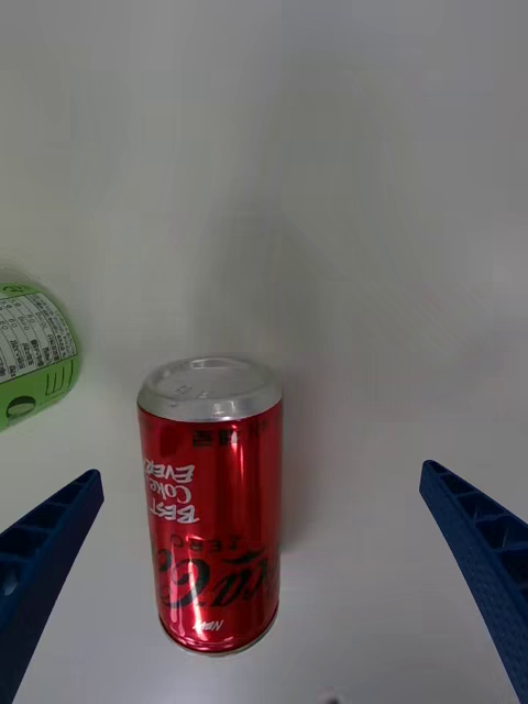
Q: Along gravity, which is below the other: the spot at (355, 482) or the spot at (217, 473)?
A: The spot at (355, 482).
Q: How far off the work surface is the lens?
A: 6.3 in.
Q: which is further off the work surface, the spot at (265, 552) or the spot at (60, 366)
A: The spot at (265, 552).
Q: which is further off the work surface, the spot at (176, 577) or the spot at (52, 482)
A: The spot at (176, 577).
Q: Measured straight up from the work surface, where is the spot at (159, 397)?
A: 1.7 in.
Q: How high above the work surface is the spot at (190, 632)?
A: 2.2 in.
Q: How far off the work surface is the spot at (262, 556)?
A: 1.5 in.
